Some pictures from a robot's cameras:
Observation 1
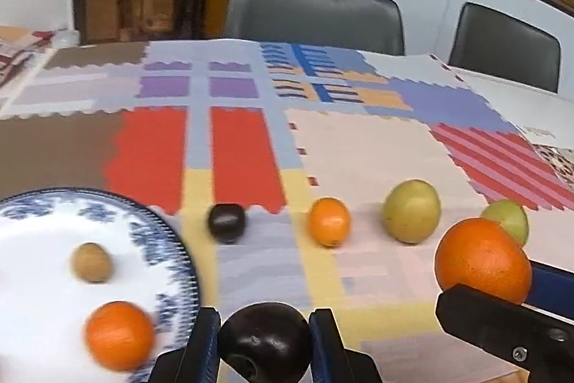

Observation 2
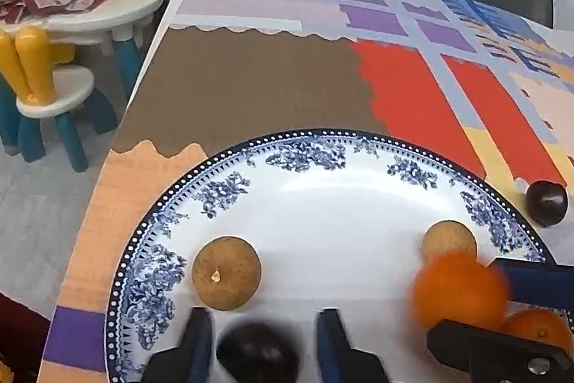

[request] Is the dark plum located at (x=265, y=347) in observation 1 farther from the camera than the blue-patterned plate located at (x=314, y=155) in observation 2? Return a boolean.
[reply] False
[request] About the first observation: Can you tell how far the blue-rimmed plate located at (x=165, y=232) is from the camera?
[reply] ~27.2 centimeters
